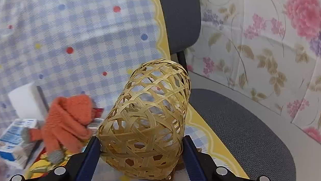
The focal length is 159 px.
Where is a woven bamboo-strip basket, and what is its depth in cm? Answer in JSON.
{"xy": [146, 122], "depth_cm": 10.7}
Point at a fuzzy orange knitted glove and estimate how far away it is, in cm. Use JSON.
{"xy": [69, 122], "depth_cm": 24.4}
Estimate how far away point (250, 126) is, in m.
0.224
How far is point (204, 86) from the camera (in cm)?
51.3
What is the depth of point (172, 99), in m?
0.114
